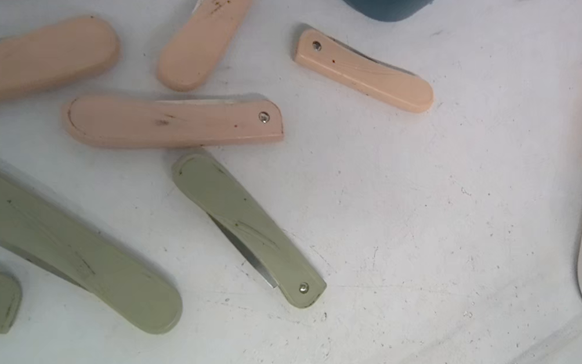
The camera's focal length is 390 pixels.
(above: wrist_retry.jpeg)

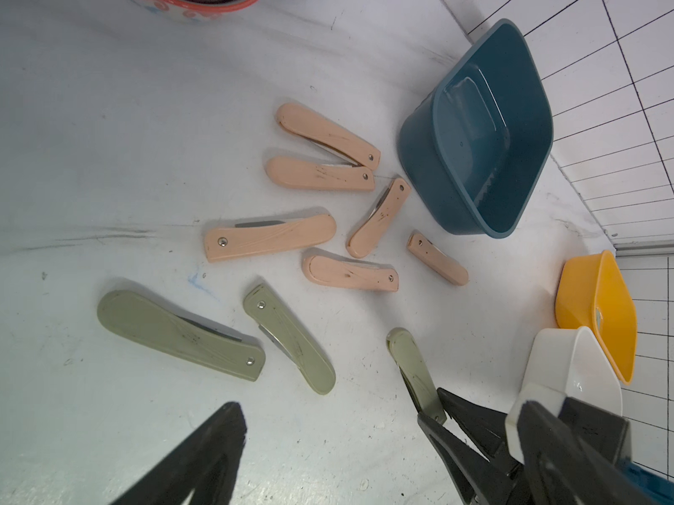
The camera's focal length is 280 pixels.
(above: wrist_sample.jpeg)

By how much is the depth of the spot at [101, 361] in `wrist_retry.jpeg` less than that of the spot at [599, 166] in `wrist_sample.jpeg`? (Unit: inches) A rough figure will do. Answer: 12 inches.
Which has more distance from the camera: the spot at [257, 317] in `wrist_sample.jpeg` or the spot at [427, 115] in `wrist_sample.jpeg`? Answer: The spot at [427, 115] in `wrist_sample.jpeg`.
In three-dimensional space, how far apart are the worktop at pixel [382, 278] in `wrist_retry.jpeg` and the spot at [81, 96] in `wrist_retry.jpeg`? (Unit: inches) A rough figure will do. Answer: 7 inches.
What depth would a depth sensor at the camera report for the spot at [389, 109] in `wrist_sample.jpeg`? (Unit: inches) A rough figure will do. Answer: 12 inches.
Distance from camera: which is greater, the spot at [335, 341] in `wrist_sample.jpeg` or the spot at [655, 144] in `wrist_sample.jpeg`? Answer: The spot at [655, 144] in `wrist_sample.jpeg`.
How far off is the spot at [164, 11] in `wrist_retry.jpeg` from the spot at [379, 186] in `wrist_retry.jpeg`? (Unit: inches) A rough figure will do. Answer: 6 inches.
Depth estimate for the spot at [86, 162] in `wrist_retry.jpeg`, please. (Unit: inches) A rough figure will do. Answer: 8 inches.
